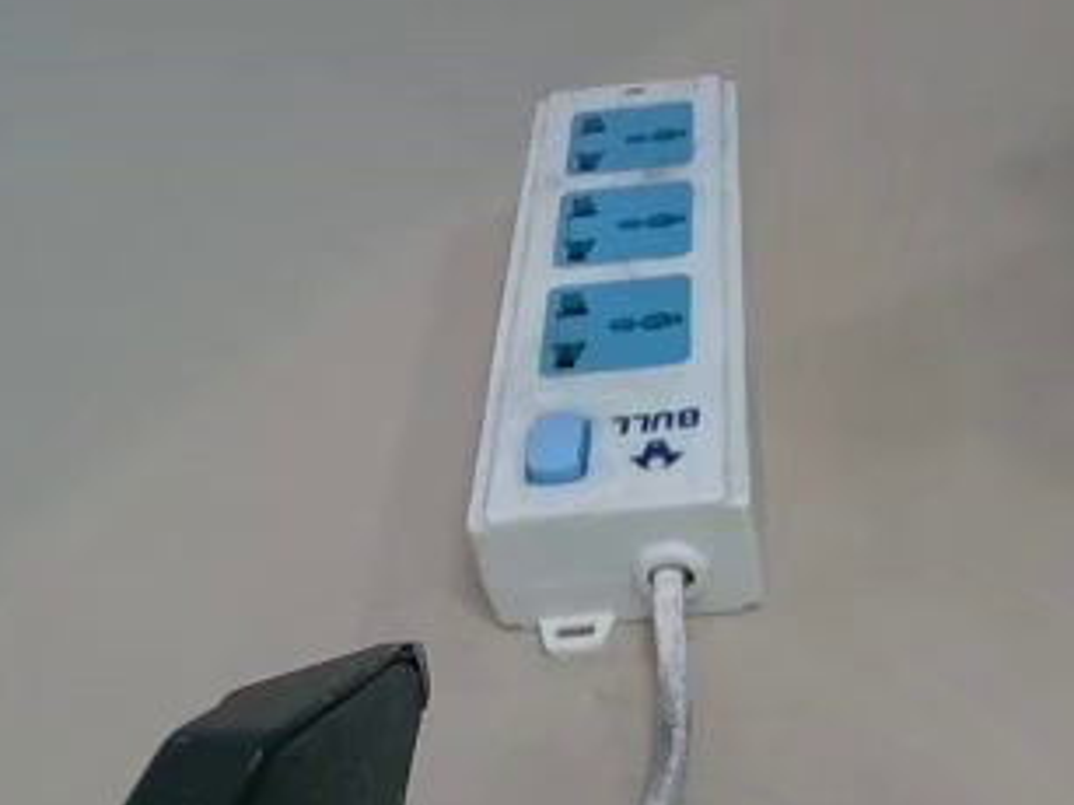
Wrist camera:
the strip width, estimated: 6cm.
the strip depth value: 30cm.
